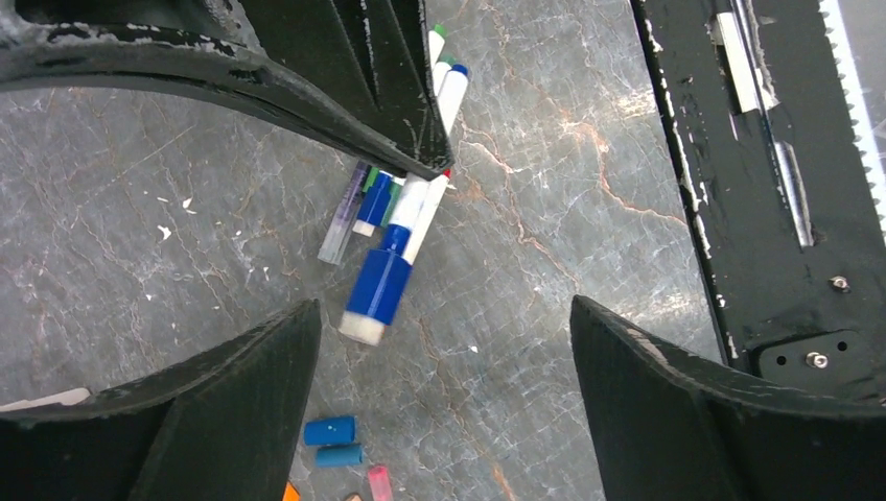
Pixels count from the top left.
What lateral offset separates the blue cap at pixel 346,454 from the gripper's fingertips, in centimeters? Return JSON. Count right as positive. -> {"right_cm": -6.6}
